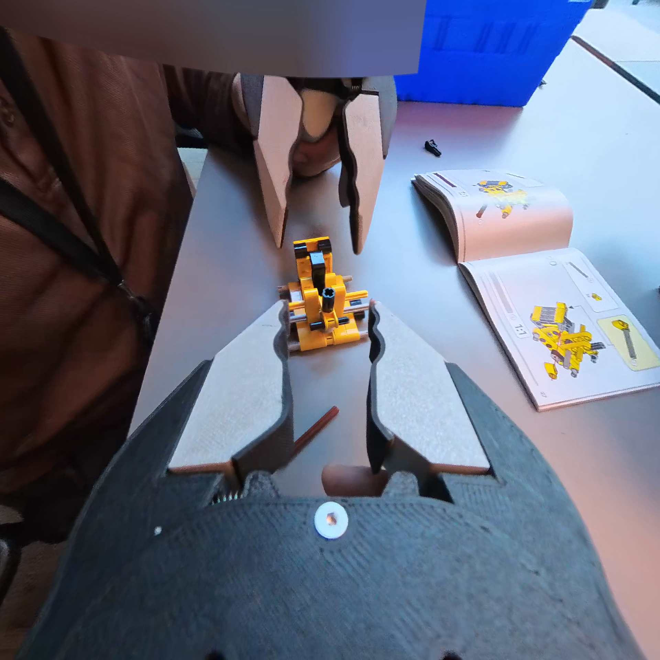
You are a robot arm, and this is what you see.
For point (134, 287) versus point (255, 428), the deeper object is point (134, 287).
Seen from the camera, point (342, 172) lies at a depth of 22.5 cm.
Point (534, 94) is more remote from the camera than point (430, 403) by 30.3 cm.
Comparing point (7, 248) with point (131, 478), the object at greater depth is point (7, 248).
